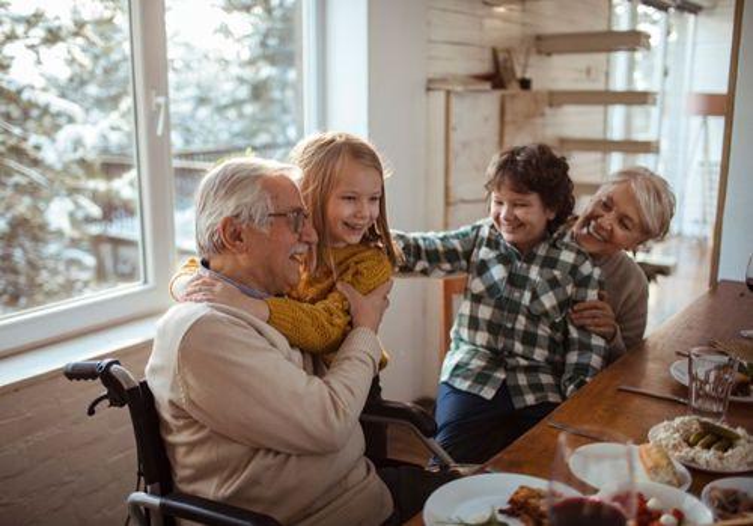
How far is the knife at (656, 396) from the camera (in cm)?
168.8
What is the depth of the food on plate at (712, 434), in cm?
138.5
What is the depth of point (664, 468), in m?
1.271
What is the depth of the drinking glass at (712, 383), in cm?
153.3
